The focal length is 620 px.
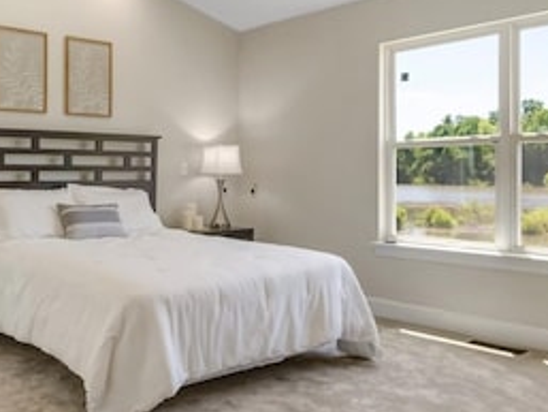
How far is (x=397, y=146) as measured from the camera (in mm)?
4951

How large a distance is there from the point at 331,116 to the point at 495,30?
1.41 m

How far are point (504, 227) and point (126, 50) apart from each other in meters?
3.23

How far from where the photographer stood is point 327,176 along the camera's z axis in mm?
5266

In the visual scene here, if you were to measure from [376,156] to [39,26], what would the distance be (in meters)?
2.82

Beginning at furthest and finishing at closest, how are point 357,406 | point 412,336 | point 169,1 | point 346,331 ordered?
point 169,1
point 412,336
point 346,331
point 357,406

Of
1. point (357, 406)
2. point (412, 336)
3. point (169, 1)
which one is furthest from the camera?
point (169, 1)

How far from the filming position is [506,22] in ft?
14.2

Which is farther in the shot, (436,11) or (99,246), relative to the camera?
(436,11)

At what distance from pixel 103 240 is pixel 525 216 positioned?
2855mm

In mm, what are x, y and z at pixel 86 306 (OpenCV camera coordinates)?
(-915, 479, 2919)

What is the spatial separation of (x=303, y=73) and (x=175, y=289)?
119 inches

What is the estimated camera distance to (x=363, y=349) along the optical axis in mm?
3842

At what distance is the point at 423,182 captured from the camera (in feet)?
15.9

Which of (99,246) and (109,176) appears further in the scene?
(109,176)

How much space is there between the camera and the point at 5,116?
4402 millimetres

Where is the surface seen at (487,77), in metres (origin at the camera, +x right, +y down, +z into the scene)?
(1.48, -0.92, 4.49)

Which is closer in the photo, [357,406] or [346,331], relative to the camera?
[357,406]

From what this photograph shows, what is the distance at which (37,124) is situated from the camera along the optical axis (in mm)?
4579

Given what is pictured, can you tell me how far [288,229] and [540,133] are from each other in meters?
2.22

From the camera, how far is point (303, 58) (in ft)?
17.7

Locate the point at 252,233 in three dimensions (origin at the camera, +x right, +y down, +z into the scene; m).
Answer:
(-0.22, 0.24, 5.56)

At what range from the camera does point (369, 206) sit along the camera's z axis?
5014mm
